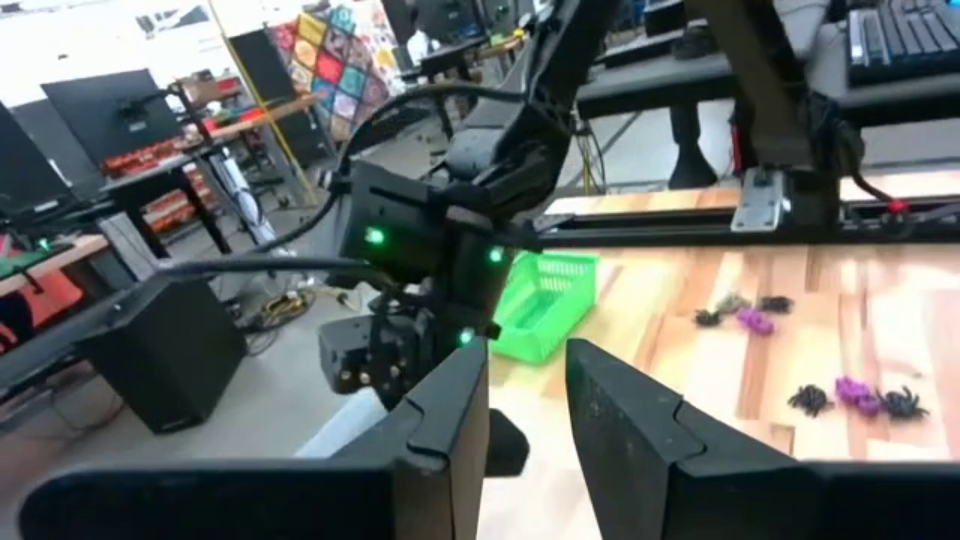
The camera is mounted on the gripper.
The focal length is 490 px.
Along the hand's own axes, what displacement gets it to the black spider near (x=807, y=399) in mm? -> Right 249 millimetres; down 172 millimetres; forward 234 millimetres.
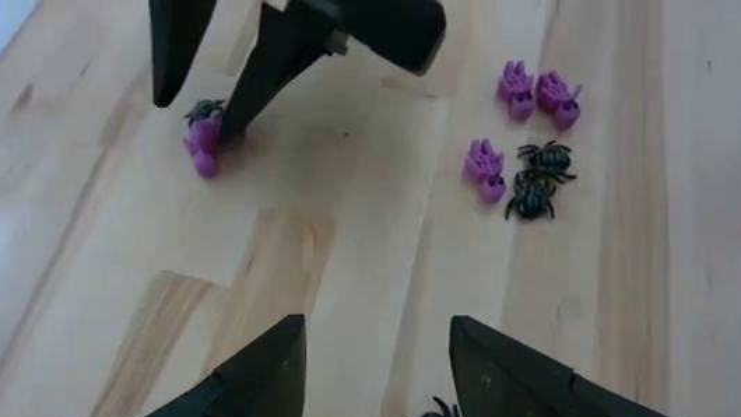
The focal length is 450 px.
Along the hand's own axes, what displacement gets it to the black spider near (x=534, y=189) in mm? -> Right 93 millimetres; up 7 millimetres; forward 139 millimetres.
